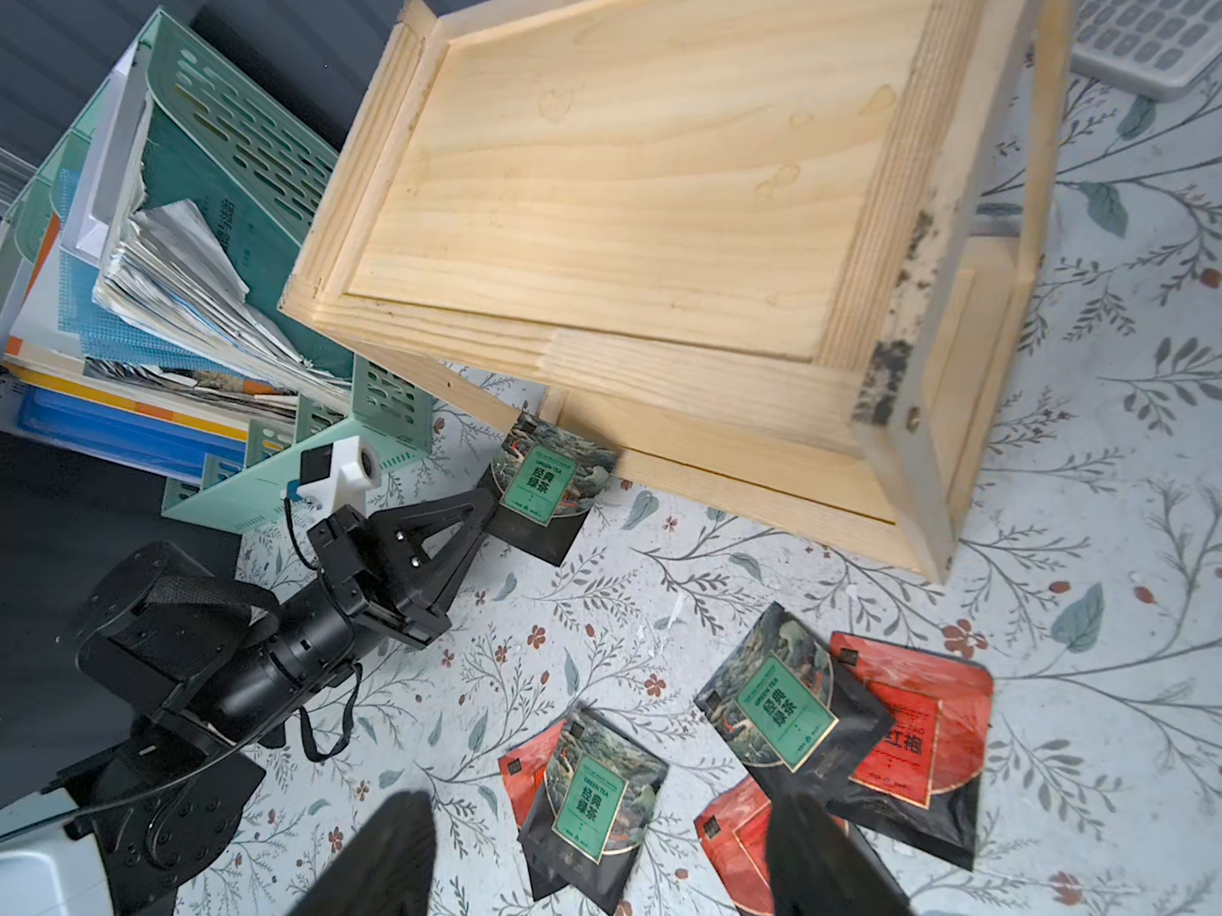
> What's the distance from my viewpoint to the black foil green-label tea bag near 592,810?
386 millimeters
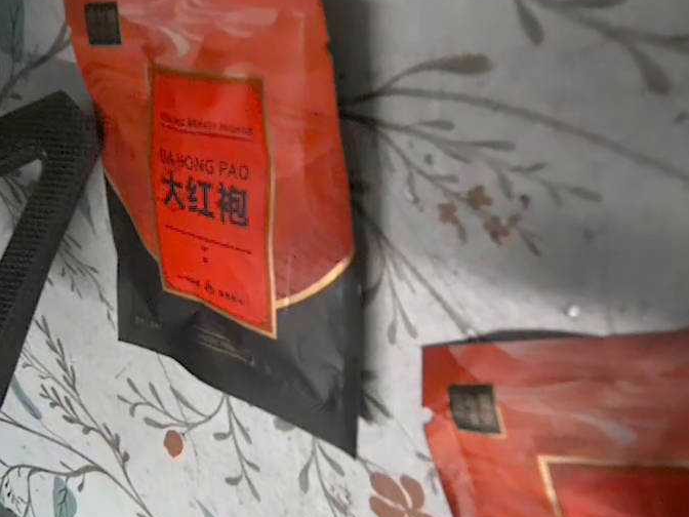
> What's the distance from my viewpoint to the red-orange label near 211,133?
138 millimeters
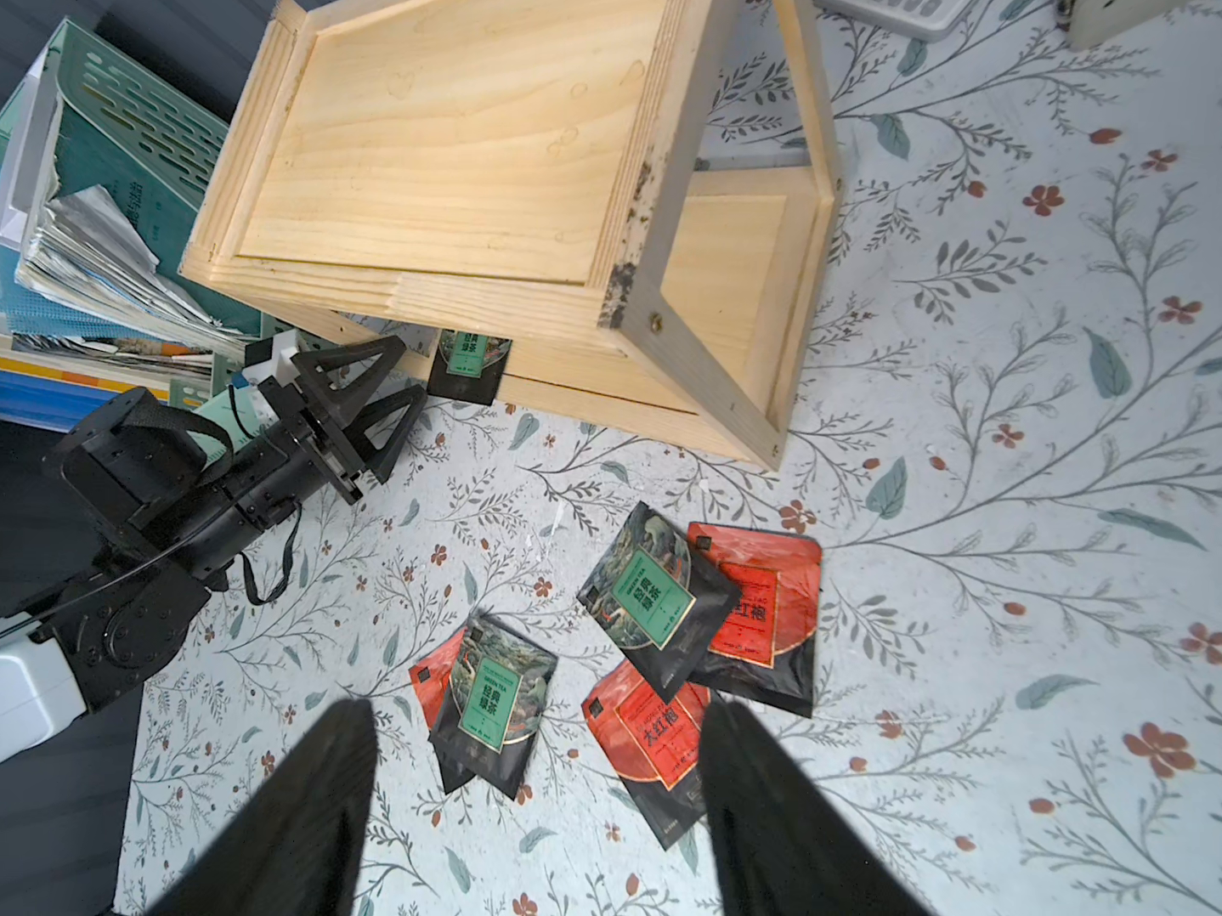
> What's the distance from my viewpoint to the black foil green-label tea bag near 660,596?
365 millimeters
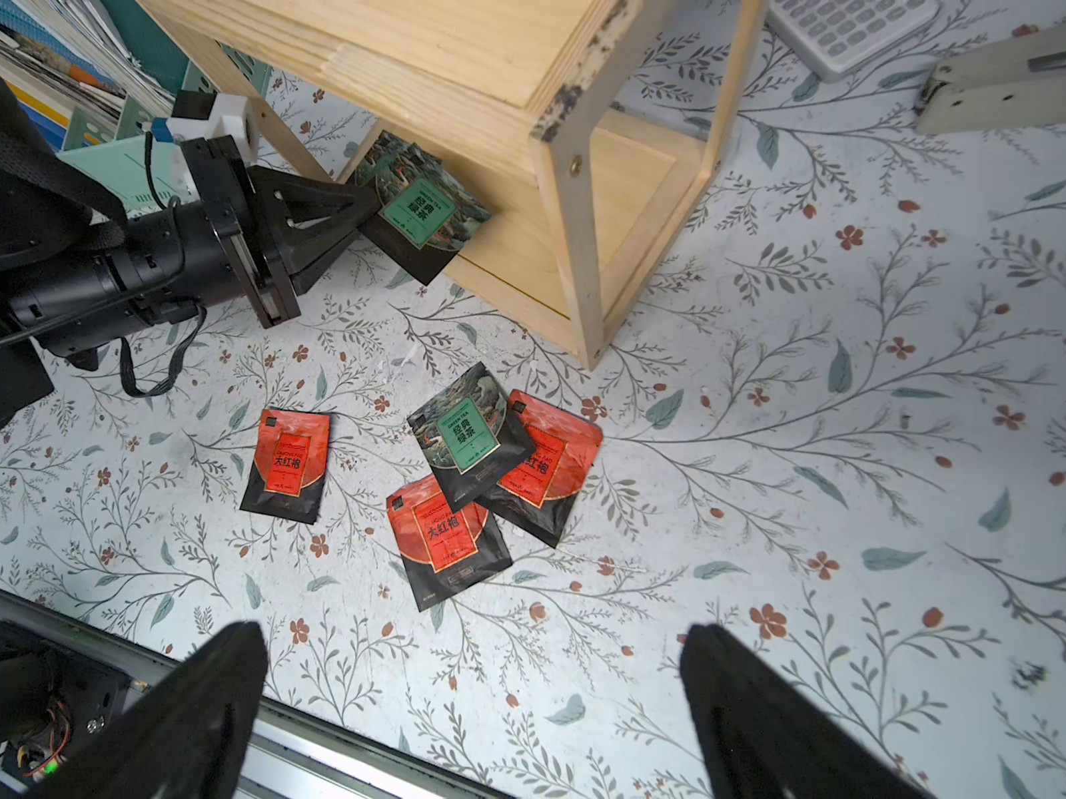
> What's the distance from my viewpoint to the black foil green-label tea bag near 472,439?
356 millimeters
